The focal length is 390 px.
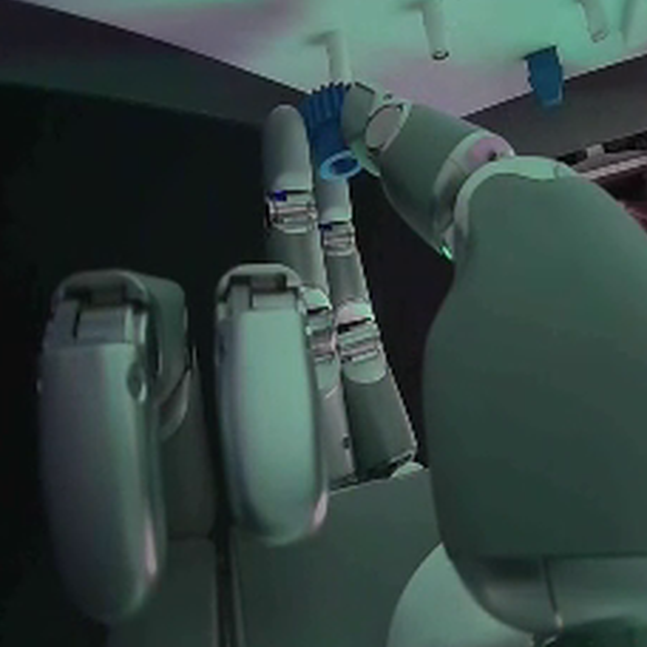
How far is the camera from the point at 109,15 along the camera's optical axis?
3.79 inches

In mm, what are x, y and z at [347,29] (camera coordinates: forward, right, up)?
(131, 6, 91)

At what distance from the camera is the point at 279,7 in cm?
11.2

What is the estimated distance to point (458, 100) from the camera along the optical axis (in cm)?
21.9

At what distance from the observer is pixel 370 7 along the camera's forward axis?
0.119m

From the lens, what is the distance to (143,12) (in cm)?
10.0

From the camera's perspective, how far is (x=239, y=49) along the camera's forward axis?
0.433 ft

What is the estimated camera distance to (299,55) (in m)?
0.144

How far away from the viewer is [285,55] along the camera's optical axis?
5.59 inches

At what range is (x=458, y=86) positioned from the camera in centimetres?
19.9

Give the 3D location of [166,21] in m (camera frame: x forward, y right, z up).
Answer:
(0.106, -0.056, 0.075)
